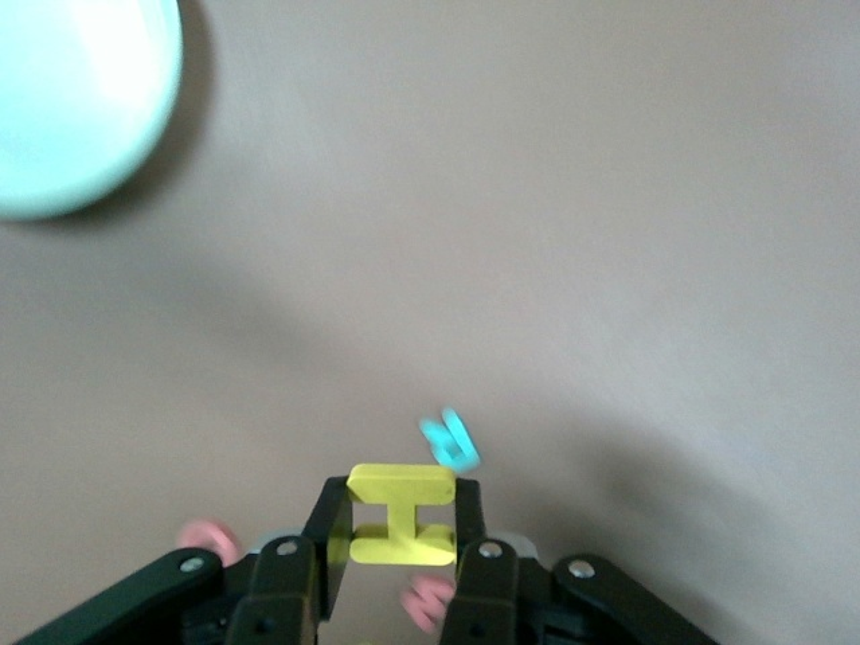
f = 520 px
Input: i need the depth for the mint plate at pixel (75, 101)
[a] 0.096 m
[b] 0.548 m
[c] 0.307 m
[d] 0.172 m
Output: c
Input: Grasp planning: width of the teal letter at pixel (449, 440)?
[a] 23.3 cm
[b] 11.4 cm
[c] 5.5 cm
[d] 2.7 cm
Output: d
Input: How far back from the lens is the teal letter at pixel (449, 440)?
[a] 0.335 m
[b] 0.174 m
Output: a
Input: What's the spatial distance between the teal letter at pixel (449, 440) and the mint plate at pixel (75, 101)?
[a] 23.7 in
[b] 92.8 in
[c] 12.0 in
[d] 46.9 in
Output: c
